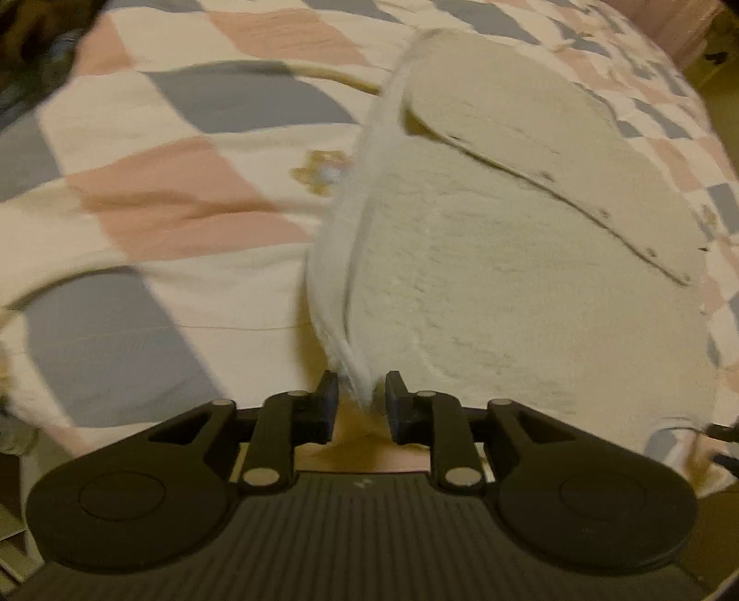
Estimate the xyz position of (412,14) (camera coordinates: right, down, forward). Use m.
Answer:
(0.071, -0.418, 0.384)

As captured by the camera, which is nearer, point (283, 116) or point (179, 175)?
point (179, 175)

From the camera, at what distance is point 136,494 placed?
0.05m

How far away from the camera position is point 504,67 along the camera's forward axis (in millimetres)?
344

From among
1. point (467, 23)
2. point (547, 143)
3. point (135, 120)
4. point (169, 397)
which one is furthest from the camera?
point (467, 23)

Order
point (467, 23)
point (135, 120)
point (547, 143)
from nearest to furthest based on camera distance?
point (135, 120), point (547, 143), point (467, 23)

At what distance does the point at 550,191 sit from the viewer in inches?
11.02

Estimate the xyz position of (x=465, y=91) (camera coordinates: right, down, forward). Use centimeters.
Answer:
(10.7, -21.6, 31.0)

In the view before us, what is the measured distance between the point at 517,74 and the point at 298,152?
311mm

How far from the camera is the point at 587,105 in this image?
0.36m

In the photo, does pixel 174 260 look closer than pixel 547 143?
Yes

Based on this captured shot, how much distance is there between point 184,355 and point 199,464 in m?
0.17

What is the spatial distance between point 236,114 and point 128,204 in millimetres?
120

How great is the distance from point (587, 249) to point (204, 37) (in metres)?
0.46

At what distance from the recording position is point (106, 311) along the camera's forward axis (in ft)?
0.66

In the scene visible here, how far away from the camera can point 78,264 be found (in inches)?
7.84

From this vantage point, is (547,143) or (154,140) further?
(547,143)

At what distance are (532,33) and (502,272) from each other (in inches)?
20.40

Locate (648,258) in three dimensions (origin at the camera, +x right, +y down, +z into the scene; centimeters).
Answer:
(32.6, -4.3, 29.6)

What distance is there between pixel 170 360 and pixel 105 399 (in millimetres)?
63

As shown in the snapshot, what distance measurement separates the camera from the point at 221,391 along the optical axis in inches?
8.11

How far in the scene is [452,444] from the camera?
0.07 m

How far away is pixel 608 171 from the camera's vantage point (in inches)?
12.89
